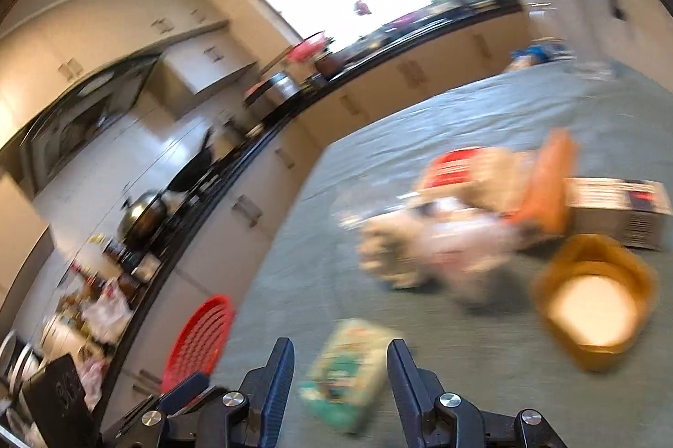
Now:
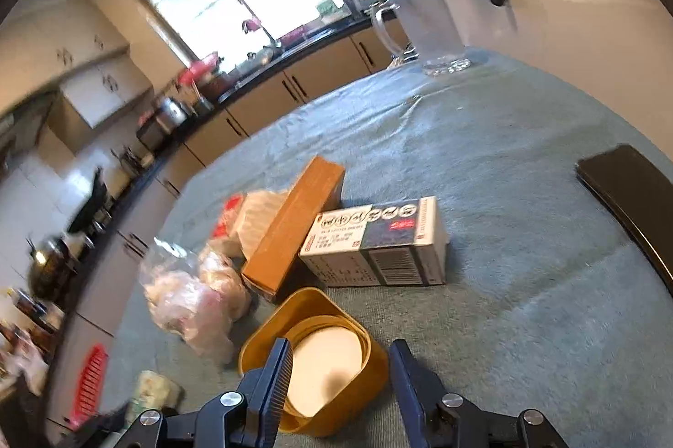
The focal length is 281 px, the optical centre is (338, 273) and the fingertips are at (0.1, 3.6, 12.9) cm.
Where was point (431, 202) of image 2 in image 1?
[660, 185]
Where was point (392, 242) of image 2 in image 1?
[646, 208]
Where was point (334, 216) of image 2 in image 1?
[584, 181]
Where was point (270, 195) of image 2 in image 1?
[508, 152]
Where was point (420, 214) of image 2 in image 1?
[656, 192]
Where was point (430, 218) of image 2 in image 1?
[665, 196]
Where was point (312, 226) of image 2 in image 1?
[565, 186]
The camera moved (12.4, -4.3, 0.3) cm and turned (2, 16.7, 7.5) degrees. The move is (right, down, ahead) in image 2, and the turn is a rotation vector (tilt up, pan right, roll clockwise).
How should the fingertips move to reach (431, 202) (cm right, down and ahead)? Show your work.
Same point in image 1: (660, 185)
Lens distortion: too large to triangulate
Estimated depth ~ 13.6 cm
Right of the camera ~ 4.8 cm
Down from the camera ~ -3.7 cm
From the fingertips = (right, down, depth) - fingertips = (4.8, -3.7, 13.6) - (0.1, 3.6, 12.9) = (4.7, -7.3, 0.7) cm
If I closed now, would that point be between the fingertips? no
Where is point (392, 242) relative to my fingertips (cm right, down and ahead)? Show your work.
Same point in image 1: (646, 208)
Lens distortion: too large to triangulate
Estimated depth ~ 13.2 cm
Right of the camera = (x - centre x) * depth / focal length = (392 - 338) * 13.2 / 281 = 2.5 cm
Down from the camera = (y - centre y) * depth / focal length = (242 - 273) * 13.2 / 281 = -1.5 cm
From the fingertips = (right, down, depth) - fingertips = (2.5, -1.5, 13.2) - (0.1, 3.6, 12.9) = (2.4, -5.1, 0.3) cm
If I closed now, would that point be between the fingertips? no
